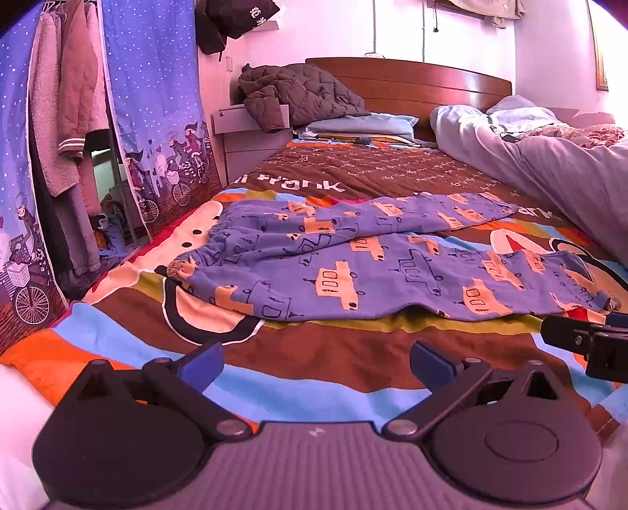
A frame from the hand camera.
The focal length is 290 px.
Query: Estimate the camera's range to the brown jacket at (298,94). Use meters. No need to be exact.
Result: 1.30
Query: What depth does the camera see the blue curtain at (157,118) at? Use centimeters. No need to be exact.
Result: 83
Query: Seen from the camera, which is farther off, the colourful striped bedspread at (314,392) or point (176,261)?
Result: point (176,261)
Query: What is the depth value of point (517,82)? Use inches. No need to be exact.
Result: 54
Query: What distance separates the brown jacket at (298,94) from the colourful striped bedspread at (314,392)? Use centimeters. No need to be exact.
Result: 150
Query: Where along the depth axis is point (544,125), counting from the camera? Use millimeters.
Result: 974
